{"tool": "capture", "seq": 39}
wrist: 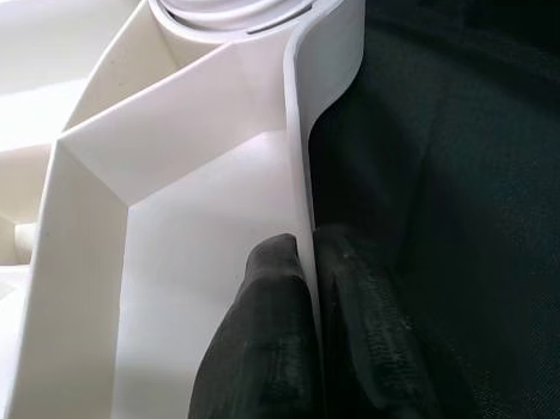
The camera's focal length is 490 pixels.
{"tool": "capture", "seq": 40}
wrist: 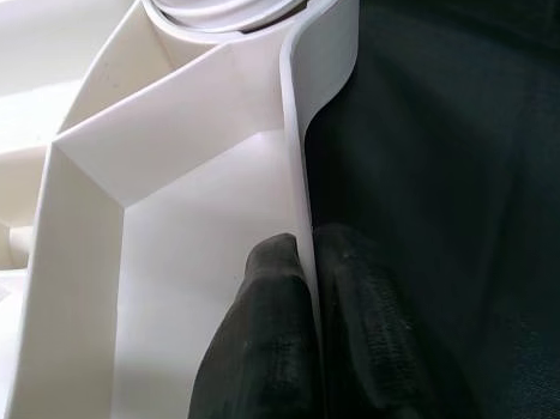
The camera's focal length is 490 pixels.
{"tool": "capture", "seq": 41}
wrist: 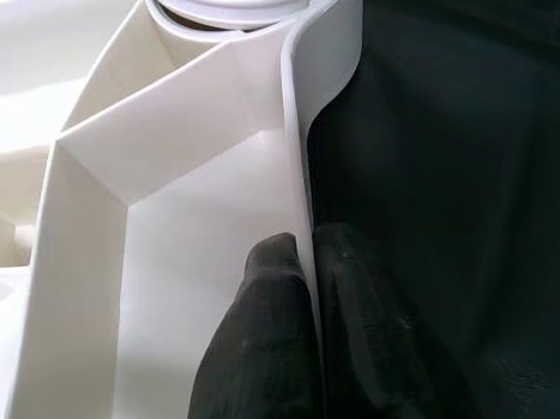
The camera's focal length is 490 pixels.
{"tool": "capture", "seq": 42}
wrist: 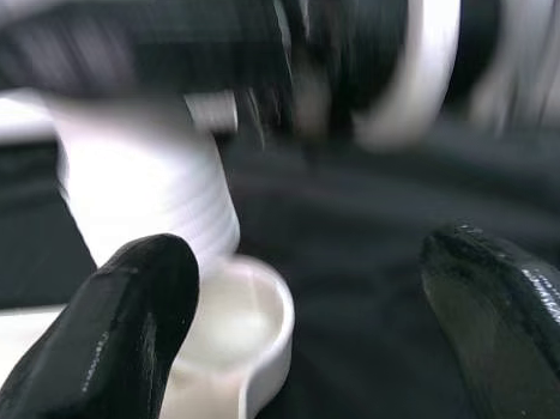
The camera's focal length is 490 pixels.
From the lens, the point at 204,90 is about 10 centimeters away.
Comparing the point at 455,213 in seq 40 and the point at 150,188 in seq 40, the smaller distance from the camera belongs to the point at 455,213 in seq 40.
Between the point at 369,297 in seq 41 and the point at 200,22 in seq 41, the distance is 8 centimeters.
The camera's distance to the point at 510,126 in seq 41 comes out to 12 centimeters.
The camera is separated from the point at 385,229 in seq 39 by 12 centimeters.
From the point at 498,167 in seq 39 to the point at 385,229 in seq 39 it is 3 centimeters.
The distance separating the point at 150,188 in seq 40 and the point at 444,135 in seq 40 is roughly 9 centimeters.
